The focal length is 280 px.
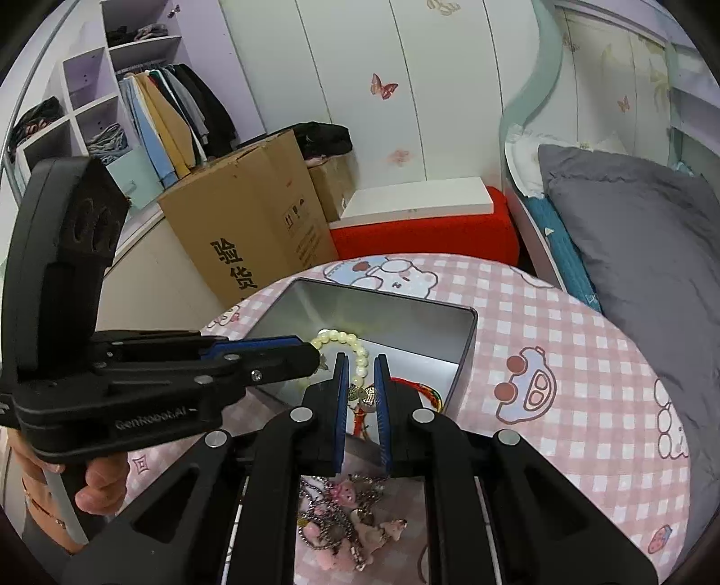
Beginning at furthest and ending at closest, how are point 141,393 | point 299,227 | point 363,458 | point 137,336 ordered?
point 299,227
point 363,458
point 137,336
point 141,393

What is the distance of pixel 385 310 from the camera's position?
191mm

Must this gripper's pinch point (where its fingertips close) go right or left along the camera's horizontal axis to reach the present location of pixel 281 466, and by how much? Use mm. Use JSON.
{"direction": "left", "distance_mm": 20}

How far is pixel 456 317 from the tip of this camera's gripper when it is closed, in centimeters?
7.1

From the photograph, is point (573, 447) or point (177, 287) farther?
point (177, 287)

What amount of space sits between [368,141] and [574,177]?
2.975ft

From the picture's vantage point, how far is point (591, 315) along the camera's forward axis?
0.614 ft

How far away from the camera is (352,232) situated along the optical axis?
43.57 inches

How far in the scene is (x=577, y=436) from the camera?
12.5cm

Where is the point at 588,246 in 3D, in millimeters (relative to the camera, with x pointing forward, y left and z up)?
(536, -604, 124)

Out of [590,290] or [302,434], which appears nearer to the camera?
[302,434]

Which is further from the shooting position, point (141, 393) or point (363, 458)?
point (363, 458)

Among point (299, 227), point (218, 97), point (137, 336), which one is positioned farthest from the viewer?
point (218, 97)

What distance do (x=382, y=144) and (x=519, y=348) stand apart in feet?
4.006

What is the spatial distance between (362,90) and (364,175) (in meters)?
0.435

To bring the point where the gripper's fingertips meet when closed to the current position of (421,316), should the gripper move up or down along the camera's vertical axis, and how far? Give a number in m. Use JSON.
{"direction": "up", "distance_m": 0.022}

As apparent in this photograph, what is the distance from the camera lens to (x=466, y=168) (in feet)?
3.769

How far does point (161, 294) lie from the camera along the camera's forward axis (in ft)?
2.660

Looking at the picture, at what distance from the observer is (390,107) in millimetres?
1027

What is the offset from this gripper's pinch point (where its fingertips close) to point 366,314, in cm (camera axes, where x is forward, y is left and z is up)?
(7.8, -0.5, 2.1)

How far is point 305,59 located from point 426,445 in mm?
1402

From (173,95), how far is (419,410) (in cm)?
135.6

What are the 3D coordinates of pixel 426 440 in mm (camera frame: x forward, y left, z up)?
(70, -20, -42)

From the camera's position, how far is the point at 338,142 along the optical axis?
1.026m

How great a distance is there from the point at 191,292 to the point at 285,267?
44.1cm

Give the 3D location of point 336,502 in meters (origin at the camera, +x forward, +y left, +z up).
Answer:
(0.142, 0.014, -0.134)

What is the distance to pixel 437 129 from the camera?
3.454ft
